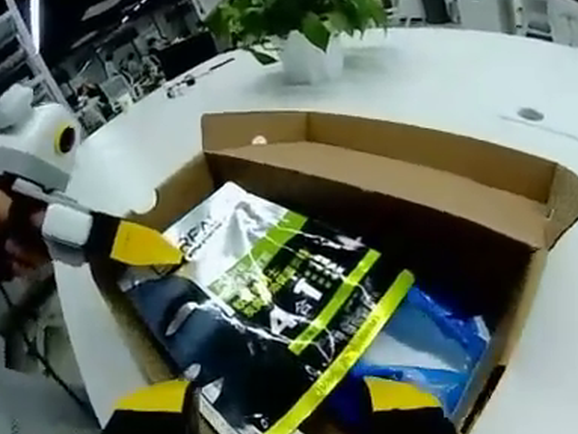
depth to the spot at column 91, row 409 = 232 millimetres
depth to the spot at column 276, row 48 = 613 millimetres
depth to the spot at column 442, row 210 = 149 millimetres
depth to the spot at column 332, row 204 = 209 millimetres
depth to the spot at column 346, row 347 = 141 millimetres
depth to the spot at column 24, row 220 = 162 millimetres
